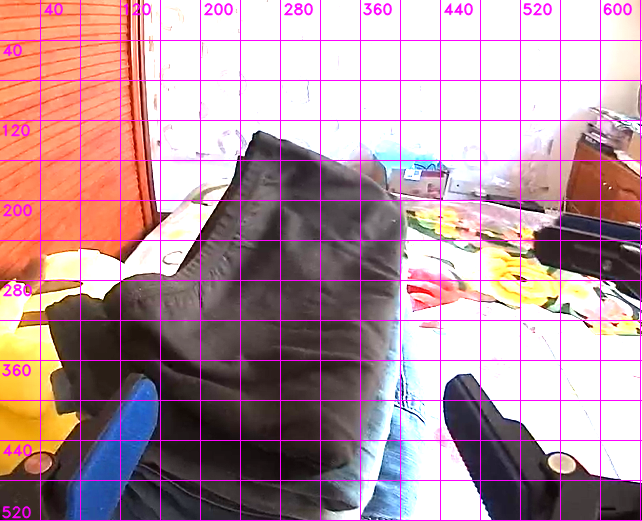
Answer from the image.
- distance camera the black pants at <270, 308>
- approximately 0.195 metres
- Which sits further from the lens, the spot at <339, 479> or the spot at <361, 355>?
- the spot at <361, 355>
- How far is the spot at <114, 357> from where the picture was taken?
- approximately 0.151 metres
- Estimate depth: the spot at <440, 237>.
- approximately 1.187 metres
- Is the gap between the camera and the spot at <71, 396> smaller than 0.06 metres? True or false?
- false
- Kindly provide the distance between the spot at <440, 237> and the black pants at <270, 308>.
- approximately 1.068 metres
